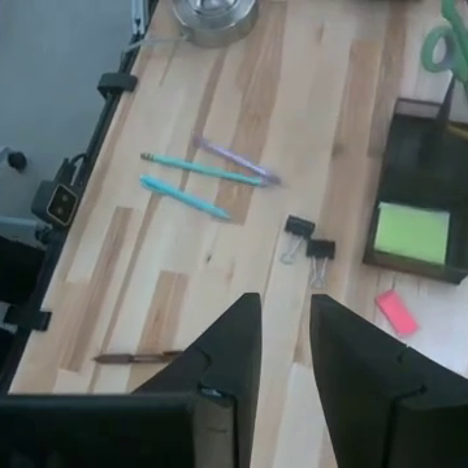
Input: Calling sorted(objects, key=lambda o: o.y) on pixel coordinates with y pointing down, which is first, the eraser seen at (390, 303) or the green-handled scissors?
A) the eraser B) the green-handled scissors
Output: B) the green-handled scissors
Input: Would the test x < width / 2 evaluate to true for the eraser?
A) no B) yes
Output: A) no
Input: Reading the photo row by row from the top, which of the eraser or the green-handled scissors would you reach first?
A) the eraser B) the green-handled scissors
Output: B) the green-handled scissors
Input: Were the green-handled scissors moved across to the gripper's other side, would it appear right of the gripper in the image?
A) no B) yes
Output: A) no
